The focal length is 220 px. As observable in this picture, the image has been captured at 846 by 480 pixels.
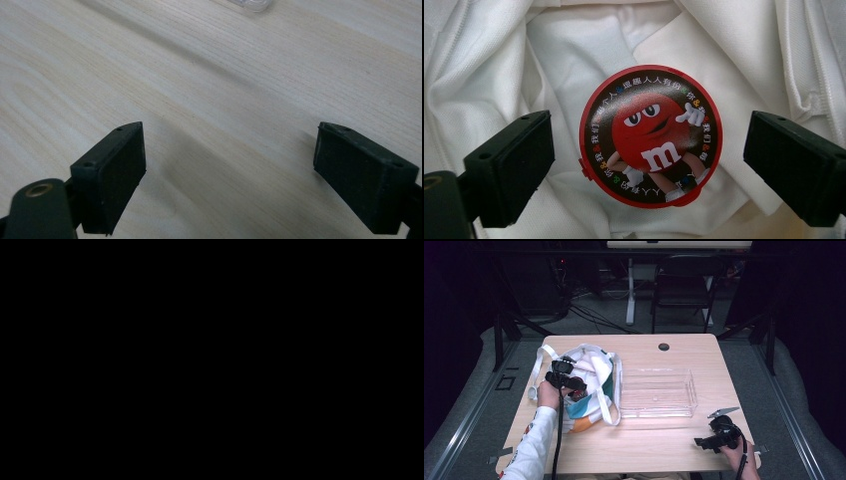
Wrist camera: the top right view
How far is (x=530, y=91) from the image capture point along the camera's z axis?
156mm

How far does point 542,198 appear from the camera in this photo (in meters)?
0.109

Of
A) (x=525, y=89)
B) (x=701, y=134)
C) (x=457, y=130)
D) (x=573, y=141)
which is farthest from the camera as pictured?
(x=573, y=141)

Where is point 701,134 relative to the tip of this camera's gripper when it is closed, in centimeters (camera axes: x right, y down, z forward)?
(1.9, -0.1, -1.9)

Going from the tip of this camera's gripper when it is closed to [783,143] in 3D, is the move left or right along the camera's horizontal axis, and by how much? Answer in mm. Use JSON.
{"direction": "right", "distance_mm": 42}

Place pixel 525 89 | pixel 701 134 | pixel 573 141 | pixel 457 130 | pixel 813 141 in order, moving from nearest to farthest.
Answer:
pixel 813 141, pixel 701 134, pixel 457 130, pixel 525 89, pixel 573 141

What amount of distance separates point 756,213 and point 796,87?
0.098 m

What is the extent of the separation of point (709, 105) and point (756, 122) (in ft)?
0.067

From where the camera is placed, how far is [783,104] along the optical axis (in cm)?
14.8

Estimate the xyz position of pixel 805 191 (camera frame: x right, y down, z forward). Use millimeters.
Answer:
(53, 23, 67)

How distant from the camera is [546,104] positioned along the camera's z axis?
16.2cm

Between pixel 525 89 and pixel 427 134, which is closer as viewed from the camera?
pixel 427 134

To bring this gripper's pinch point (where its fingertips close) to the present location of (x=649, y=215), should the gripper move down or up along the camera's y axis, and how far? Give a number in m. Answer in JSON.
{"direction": "down", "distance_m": 0.050}

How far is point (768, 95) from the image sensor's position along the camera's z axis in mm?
151

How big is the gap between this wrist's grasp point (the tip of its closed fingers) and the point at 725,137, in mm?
68

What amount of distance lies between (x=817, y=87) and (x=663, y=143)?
8.6 cm

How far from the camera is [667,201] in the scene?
0.093 metres

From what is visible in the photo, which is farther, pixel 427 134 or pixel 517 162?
pixel 427 134

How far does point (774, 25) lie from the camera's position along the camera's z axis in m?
0.140

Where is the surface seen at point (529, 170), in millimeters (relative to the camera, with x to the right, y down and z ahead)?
(-38, 18, 77)

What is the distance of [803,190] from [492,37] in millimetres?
164

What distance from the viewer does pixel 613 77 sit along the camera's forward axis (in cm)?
9.8

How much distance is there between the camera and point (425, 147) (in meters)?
0.104

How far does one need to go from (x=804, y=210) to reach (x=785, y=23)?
0.363 ft

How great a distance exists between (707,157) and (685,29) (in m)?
0.117

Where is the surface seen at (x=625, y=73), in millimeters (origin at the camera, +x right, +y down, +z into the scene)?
(-4, -21, 98)
